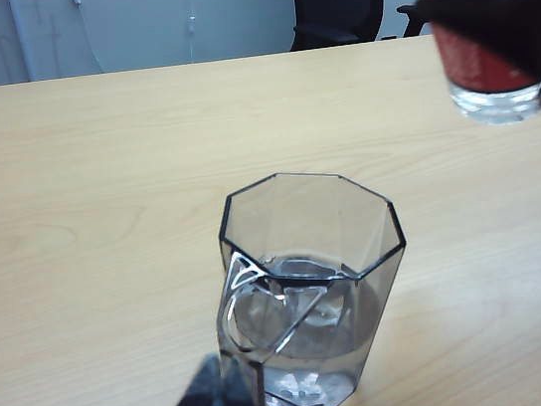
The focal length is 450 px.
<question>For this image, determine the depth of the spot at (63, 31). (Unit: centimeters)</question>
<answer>163 cm</answer>
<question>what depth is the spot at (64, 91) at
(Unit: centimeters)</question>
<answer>61 cm</answer>
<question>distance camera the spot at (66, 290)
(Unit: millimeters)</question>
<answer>303 mm</answer>
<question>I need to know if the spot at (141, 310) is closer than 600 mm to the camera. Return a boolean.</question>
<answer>True</answer>
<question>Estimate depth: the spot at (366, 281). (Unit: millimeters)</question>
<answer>171 mm</answer>
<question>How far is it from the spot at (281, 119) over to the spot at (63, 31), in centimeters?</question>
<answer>143 cm</answer>
